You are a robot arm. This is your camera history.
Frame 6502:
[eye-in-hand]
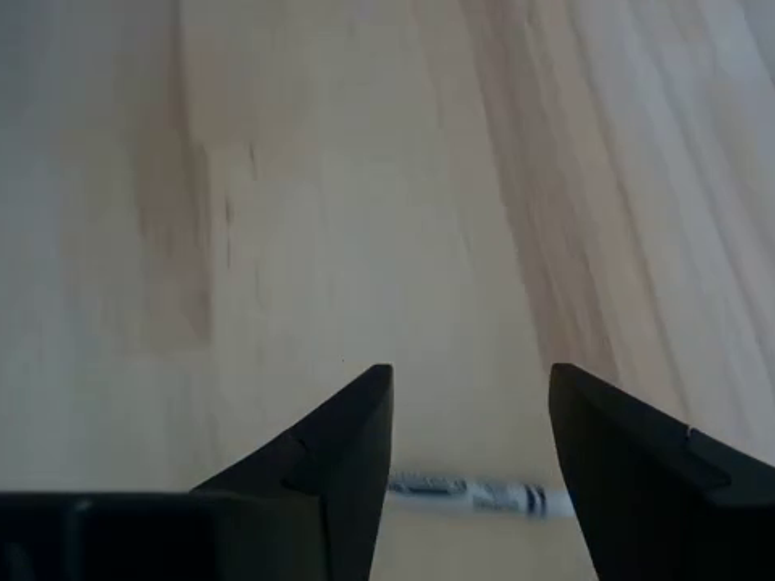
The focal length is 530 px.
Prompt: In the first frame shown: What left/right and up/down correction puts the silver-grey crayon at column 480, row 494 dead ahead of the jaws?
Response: 0.7 cm right, 6.6 cm down.

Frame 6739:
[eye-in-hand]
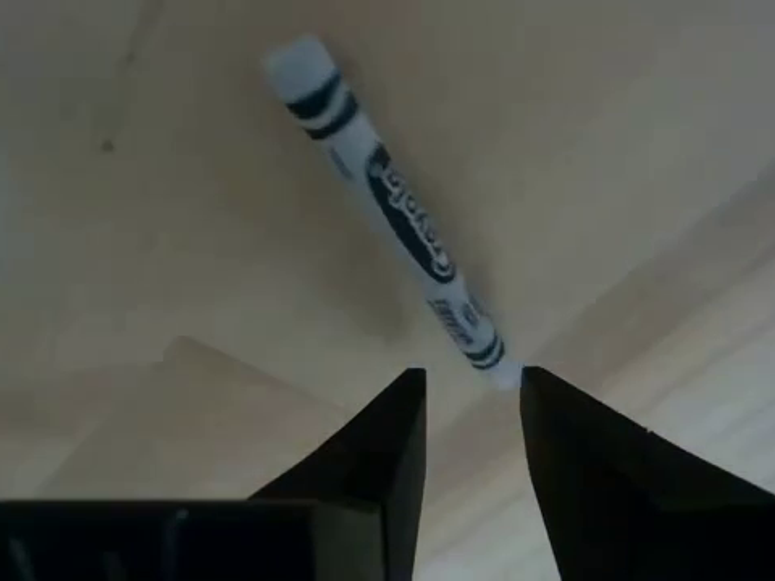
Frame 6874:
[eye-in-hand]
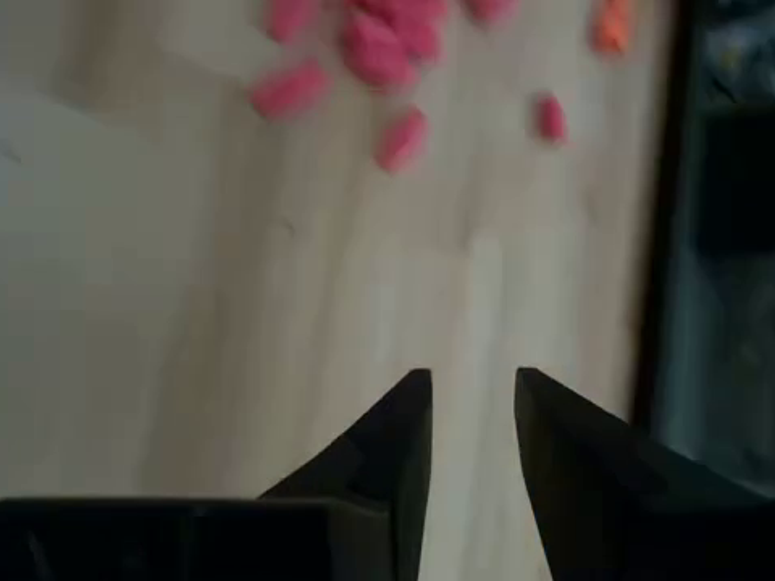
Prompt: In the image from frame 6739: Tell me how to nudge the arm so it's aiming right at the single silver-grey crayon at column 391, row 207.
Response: 1.6 cm left, 3.9 cm up.

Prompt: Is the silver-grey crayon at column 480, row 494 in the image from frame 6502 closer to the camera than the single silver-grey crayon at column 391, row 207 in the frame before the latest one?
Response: No.

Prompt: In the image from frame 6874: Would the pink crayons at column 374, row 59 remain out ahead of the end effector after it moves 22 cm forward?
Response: No.

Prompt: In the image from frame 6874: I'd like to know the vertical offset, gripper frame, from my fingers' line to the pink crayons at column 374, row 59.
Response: 6.9 cm up.

